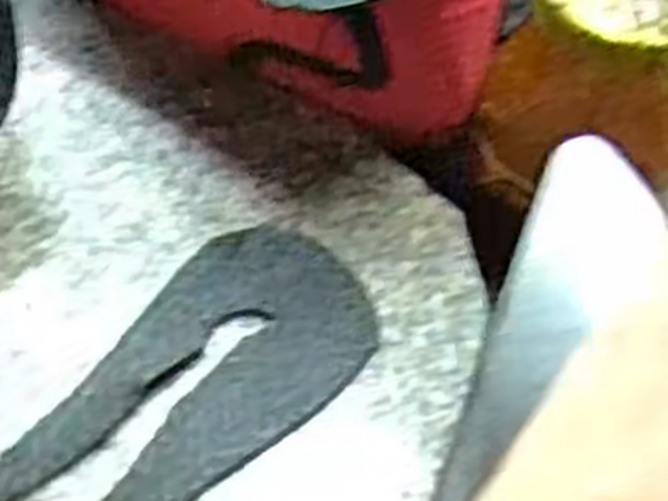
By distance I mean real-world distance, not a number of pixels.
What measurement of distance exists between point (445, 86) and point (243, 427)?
0.465 ft

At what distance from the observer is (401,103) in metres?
0.440

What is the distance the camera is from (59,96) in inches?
17.72

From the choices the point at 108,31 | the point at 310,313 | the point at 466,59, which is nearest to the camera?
the point at 310,313

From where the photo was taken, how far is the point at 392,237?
0.423 metres

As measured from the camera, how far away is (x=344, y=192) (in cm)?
43.8

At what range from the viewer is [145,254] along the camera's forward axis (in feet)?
1.342

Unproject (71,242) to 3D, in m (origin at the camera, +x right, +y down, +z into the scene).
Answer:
(-0.085, -0.003, 0.407)

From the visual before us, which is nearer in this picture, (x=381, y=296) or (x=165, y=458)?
(x=165, y=458)

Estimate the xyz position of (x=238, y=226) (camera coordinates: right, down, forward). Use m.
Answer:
(-0.032, -0.008, 0.422)

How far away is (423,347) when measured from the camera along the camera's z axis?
0.397m

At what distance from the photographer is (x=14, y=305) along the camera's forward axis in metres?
0.389

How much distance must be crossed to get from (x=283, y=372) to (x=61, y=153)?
0.386ft

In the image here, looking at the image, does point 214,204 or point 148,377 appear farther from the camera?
point 214,204

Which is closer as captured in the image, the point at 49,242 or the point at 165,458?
the point at 165,458

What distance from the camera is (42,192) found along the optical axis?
420mm

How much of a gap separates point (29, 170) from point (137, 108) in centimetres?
4.9

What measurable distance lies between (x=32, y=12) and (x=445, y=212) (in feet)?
0.573

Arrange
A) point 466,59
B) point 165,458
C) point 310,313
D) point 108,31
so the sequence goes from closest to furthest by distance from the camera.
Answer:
point 165,458 < point 310,313 < point 466,59 < point 108,31

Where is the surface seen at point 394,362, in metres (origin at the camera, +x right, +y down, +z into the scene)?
(0.019, 0.034, 0.391)

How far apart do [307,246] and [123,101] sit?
9.2 cm

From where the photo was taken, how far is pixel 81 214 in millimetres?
415

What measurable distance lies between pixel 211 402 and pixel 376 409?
4.9 centimetres
